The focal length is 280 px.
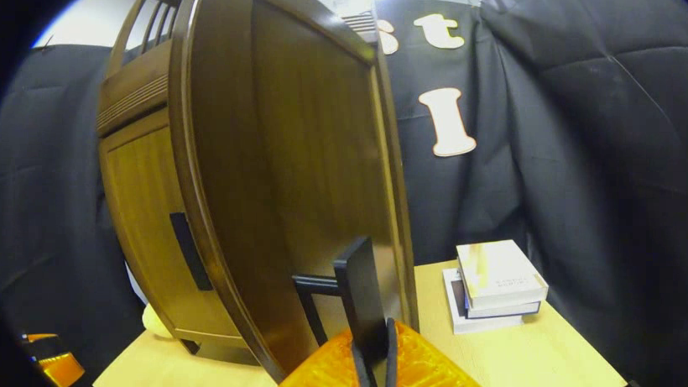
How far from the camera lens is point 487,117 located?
0.94 metres

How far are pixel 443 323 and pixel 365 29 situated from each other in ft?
2.16

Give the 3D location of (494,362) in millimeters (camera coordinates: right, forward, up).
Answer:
(272, 351, -358)

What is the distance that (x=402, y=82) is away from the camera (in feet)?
3.18

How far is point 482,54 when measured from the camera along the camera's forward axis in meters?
0.92

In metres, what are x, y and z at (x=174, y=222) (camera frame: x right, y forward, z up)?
(-0.249, 0.334, -0.041)

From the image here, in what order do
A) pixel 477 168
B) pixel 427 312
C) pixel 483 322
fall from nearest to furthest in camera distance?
pixel 483 322
pixel 427 312
pixel 477 168

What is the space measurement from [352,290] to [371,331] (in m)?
0.03

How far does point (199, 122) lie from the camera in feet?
0.33

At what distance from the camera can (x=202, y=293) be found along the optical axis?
39.4 cm

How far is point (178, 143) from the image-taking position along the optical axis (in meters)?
0.10

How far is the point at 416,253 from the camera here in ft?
3.35

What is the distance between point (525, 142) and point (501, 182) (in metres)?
0.21

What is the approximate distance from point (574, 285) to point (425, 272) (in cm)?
53.9

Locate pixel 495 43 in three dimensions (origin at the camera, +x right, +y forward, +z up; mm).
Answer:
(622, 867, 770)

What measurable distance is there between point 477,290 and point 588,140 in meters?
0.59

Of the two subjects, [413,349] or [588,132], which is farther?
[588,132]

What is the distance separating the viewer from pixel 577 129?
553 millimetres

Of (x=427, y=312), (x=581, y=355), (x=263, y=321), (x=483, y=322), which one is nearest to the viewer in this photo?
(x=263, y=321)

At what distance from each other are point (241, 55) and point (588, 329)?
1.08 m

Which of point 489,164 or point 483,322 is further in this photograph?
point 489,164

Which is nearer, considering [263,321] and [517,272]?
[263,321]

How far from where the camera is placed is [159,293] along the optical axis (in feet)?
1.33
